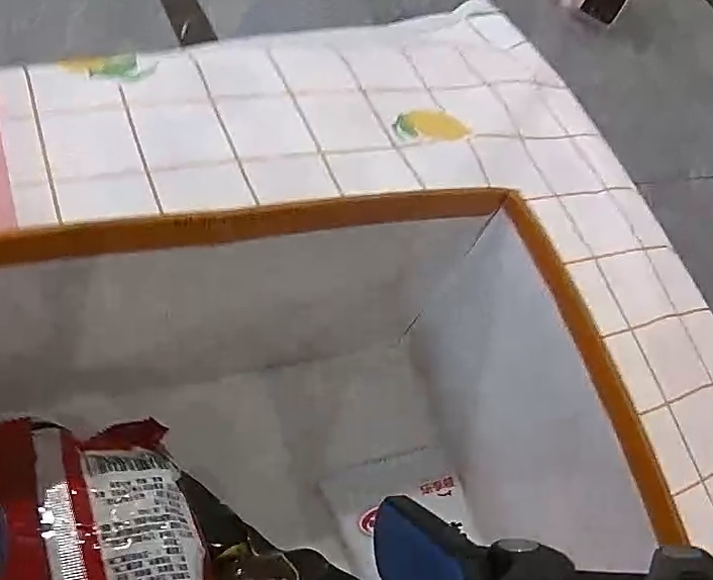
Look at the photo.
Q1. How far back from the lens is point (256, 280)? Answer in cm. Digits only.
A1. 25.6

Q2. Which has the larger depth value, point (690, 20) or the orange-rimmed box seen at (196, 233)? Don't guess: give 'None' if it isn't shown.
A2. point (690, 20)

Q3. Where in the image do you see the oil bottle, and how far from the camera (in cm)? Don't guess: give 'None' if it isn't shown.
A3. None

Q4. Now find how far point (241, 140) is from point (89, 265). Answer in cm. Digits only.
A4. 20.4

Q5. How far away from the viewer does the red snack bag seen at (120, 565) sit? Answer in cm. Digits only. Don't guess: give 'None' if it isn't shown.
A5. 21.7

